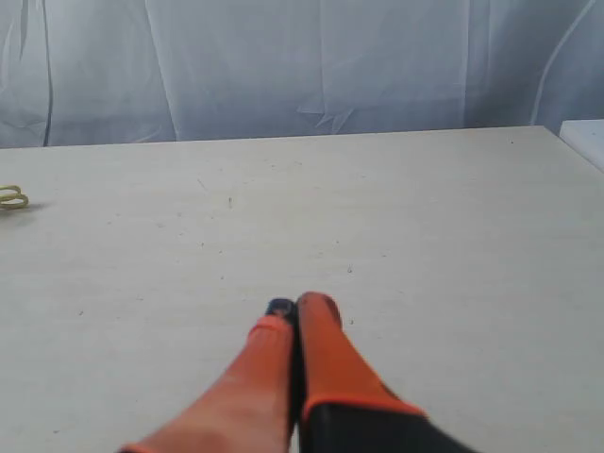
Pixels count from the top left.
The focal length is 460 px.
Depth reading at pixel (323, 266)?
43.0 centimeters
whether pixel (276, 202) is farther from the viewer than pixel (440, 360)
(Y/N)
Y
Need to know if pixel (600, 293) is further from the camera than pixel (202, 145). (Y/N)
N
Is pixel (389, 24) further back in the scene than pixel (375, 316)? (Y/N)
Y
